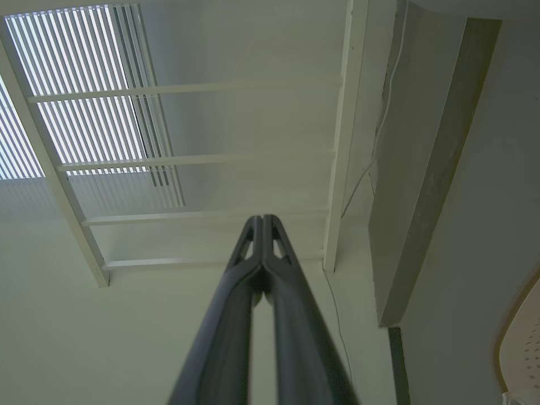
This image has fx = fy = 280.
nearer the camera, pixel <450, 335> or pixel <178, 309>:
Pixel <450, 335>.
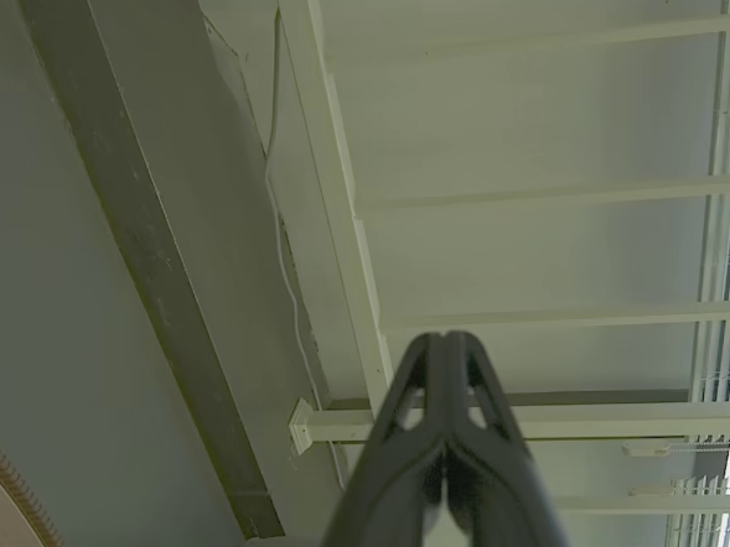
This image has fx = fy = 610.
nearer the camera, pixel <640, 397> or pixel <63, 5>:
Pixel <63, 5>.
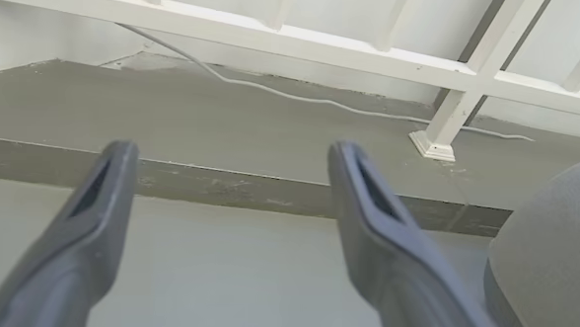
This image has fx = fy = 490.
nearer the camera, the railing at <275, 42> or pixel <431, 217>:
The railing at <275, 42>.
